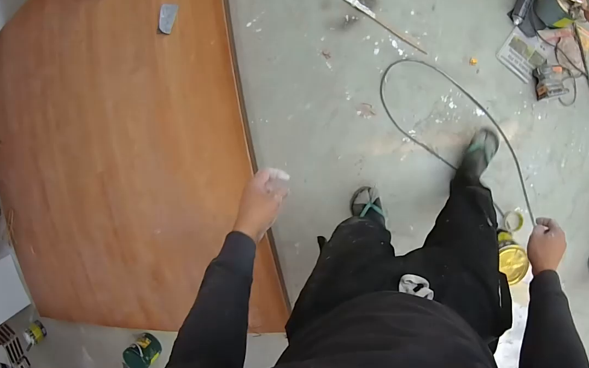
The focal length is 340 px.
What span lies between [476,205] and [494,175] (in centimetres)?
56.8

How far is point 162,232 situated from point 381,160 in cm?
90.1

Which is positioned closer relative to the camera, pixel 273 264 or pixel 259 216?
pixel 259 216

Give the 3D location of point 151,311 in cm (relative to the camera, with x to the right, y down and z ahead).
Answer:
(-68.5, 57.0, 139.7)

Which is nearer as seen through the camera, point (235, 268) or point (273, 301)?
point (235, 268)

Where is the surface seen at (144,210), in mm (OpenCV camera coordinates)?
(-611, 94, 1273)

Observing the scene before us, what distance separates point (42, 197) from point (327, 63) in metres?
1.521

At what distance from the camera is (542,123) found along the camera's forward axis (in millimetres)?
1024

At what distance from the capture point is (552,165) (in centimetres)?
103.5

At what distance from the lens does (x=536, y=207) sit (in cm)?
107.2

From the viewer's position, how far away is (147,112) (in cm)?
117.2

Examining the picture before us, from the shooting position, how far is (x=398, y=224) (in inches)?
48.79

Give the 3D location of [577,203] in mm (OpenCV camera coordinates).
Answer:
(1145, 49, 1018)

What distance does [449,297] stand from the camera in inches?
19.12

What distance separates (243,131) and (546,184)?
115.5 cm

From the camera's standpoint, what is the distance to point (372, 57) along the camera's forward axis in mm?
1151

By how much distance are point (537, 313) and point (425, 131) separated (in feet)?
2.858

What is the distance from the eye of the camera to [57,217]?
1.391 meters

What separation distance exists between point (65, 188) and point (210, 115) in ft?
2.854

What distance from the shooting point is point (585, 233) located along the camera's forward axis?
100.9cm
